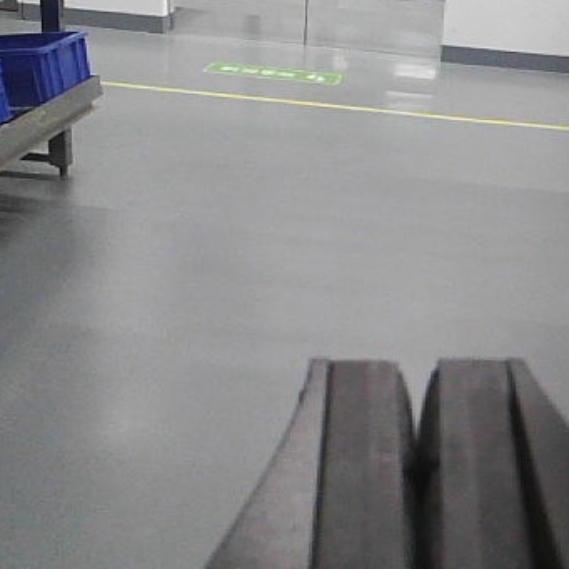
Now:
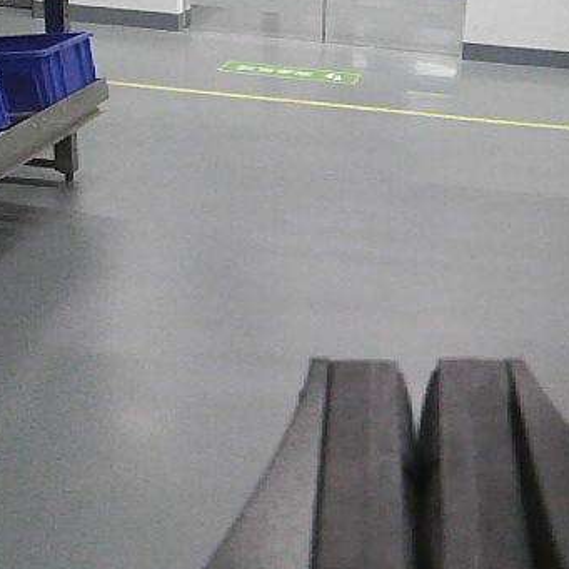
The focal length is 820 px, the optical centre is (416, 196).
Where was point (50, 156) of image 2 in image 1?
[45, 150]
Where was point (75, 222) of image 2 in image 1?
[71, 212]
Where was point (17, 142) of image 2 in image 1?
[19, 134]
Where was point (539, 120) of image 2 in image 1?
[515, 119]
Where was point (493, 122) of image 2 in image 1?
[470, 121]
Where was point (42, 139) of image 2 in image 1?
[41, 132]
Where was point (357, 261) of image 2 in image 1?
[342, 247]
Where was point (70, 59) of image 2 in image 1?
[67, 56]
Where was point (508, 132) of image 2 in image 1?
[485, 130]
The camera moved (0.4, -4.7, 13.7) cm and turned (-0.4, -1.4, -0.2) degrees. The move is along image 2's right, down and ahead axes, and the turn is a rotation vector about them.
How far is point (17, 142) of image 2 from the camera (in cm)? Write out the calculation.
In image 1: (19, 134)
Lens distortion: small
Corrected for the turn = (19, 134) rotated by (0.4, 1.4, 0.2) degrees = (43, 128)
Shift in x = 43 - 17 = 26 px
Pixels from centre = 43 - 416 = -373 px
Depth = (focal length * move right - pixels from centre * move ahead) / shift = (820 * 0.4 - (-373) * 13.7) / 26 = (328 - (-5110.1)) / 26 = 5438.1 / 26 = 209.2 cm
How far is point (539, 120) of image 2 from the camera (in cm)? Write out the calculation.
In image 1: (515, 119)
Lens distortion: small
Corrected for the turn = (515, 119) rotated by (0.4, 1.4, 0.2) degrees = (536, 113)
Shift in y = 113 - 120 = -7 px, too small to triangulate
Depth by eye ~ 400.1 cm
